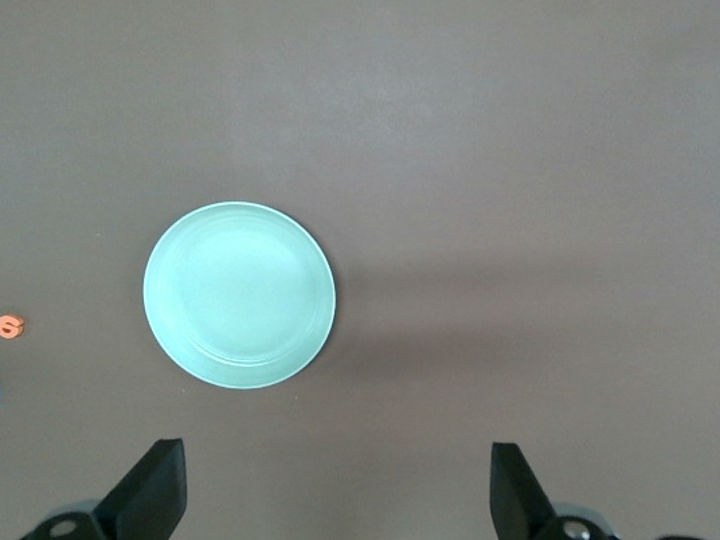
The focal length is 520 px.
(1) What's the distance to the spot at (294,161) from the camera position?
1) 21.1 inches
2) 9.9 inches
Solution: 1
(2) Distance of the spot at (11,160) from camera < 50 inches?
1) Yes
2) No
Solution: 1
(3) I'd like to know the distance between the spot at (294,161) and the spot at (200,325).
1) 1.8 inches
2) 8.0 inches
3) 4.9 inches
4) 3.0 inches
Solution: 2
(4) What distance separates the spot at (128,343) from the camera?
1) 22.9 inches
2) 37.3 inches
3) 60.6 inches
Solution: 1
